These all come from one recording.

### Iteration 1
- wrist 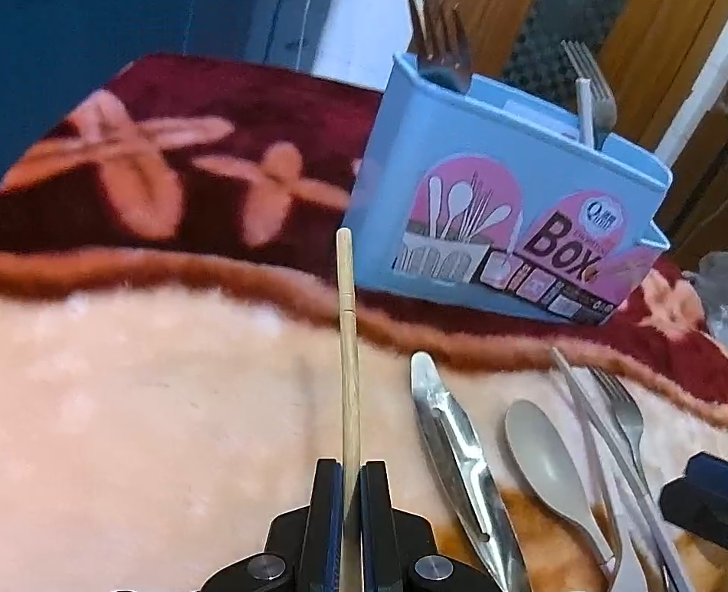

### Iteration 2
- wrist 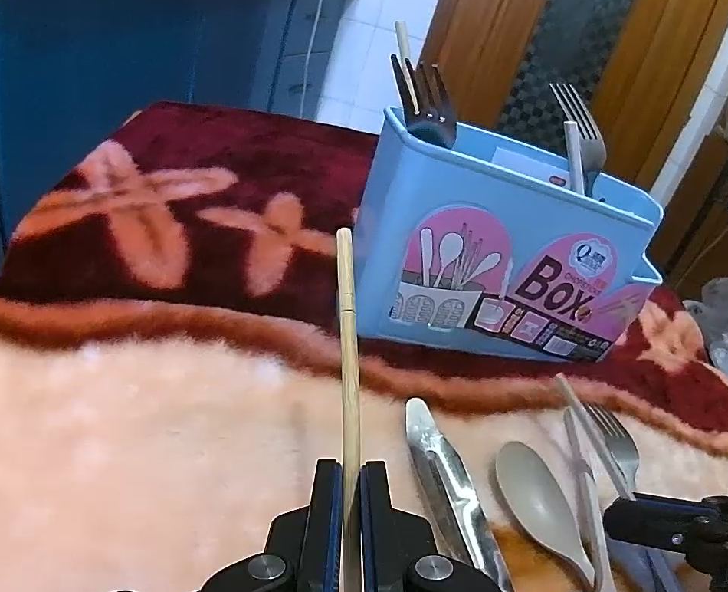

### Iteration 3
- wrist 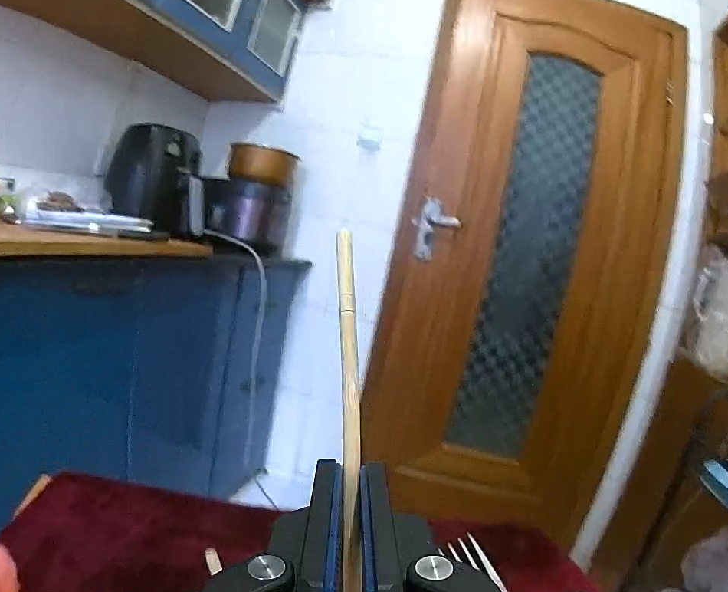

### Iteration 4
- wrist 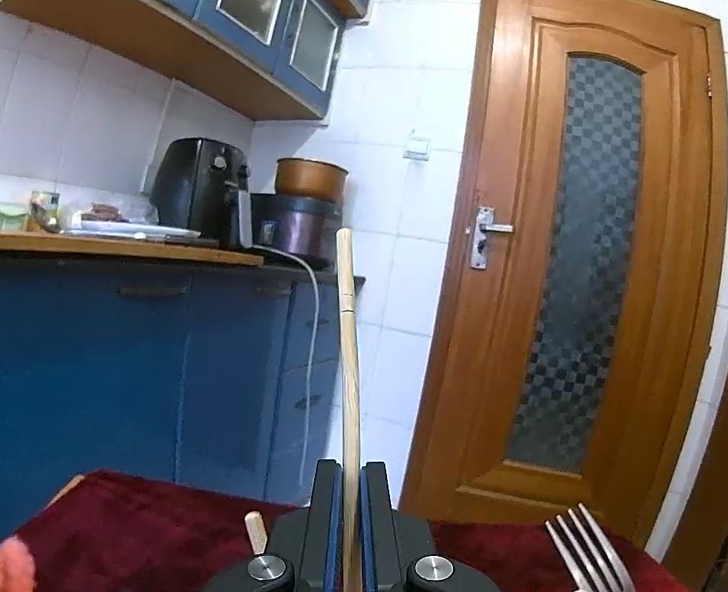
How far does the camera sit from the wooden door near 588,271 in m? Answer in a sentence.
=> The distance between the lens and the wooden door near 588,271 is 1.258 meters.
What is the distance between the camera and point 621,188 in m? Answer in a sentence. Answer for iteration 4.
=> Point 621,188 sits 1.229 meters from the camera.
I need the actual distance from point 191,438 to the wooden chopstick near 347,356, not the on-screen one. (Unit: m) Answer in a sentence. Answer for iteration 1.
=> The wooden chopstick near 347,356 lies at a distance from point 191,438 of about 0.062 meters.
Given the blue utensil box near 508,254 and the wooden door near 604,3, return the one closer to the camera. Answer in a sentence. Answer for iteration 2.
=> Of the blue utensil box near 508,254 and the wooden door near 604,3, the one in front from the camera's view is the blue utensil box.
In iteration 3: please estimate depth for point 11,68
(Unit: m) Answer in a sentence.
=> Measured from the camera, point 11,68 is 0.796 meters away.
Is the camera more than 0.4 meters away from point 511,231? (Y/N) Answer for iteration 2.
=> N
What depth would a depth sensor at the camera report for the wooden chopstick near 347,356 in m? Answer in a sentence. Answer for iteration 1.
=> The distance between the lens and the wooden chopstick near 347,356 is 0.140 meters.
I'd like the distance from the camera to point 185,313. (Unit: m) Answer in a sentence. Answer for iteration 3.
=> The camera's distance to point 185,313 comes out to 0.967 meters.
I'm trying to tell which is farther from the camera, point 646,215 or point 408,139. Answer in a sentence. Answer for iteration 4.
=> Between point 408,139 and point 646,215, the one that lies farther from the camera is point 408,139.
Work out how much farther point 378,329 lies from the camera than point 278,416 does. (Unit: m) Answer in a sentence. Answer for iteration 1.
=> Point 378,329 is farther from the camera than point 278,416 by 0.049 meters.
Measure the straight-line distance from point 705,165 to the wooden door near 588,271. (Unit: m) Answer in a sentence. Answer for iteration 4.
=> The segment joining point 705,165 and the wooden door near 588,271 has a length of 0.545 meters.
